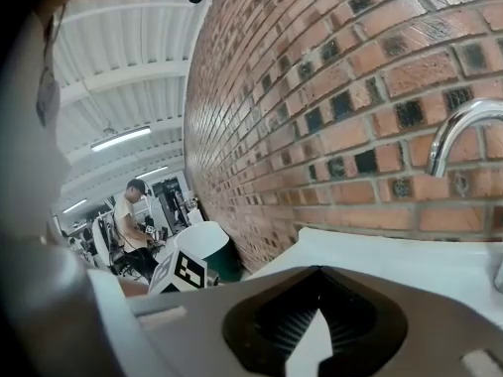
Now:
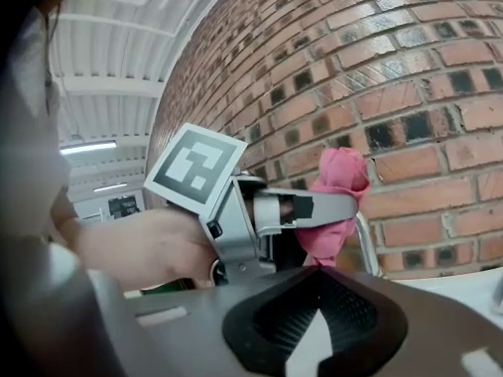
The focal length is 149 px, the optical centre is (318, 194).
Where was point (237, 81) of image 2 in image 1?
[290, 5]
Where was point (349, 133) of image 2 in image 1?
[479, 42]
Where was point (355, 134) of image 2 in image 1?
[487, 44]
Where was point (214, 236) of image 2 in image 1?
moved
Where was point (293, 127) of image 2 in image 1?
[395, 32]
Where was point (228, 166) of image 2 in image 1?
moved
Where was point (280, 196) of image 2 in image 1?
moved
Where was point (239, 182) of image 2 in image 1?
moved
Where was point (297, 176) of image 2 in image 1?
[407, 95]
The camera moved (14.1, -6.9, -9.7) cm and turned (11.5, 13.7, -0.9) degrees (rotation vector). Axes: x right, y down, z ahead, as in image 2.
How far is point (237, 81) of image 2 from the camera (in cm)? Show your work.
In image 1: (290, 5)
Lens distortion: too large to triangulate
Estimated depth ≈ 39.0 cm
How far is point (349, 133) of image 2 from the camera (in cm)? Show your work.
In image 1: (479, 42)
Lens distortion: too large to triangulate
Estimated depth ≈ 27.2 cm
